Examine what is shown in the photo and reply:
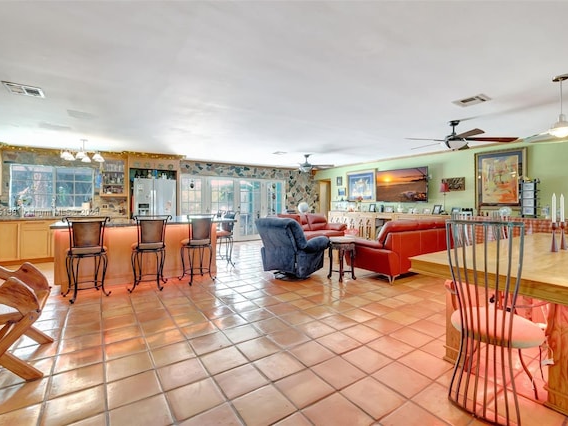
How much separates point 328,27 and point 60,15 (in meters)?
1.86

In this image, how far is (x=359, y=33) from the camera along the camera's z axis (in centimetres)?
219

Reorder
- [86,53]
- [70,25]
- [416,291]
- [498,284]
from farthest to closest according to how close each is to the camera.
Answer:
1. [416,291]
2. [86,53]
3. [70,25]
4. [498,284]

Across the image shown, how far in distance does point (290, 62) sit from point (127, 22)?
130 cm

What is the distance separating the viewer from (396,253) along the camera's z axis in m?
4.39

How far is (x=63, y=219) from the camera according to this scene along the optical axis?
15.8 feet

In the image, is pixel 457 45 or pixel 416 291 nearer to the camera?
pixel 457 45

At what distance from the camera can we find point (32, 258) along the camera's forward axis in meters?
6.02

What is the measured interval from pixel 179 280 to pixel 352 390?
3.38m

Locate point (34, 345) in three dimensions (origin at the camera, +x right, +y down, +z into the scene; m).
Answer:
(-2.14, 1.14, 2.55)

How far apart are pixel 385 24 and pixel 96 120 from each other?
428cm

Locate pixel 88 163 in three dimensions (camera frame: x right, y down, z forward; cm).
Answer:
(-469, -119, 707)

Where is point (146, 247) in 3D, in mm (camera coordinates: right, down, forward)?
(-1878, 471, 4010)

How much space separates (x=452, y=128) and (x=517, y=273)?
13.5ft

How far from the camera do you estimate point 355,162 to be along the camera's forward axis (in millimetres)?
9187

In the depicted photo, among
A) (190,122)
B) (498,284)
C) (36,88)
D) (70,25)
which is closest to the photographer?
(498,284)

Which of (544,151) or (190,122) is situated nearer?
(190,122)

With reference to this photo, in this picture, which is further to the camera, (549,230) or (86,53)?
(549,230)

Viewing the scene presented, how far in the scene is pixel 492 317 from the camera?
1701 mm

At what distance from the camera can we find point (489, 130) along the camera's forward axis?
16.5ft

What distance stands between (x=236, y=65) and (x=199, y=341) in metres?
2.53

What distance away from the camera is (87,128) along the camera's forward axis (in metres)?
4.90

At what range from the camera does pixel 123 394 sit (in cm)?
189
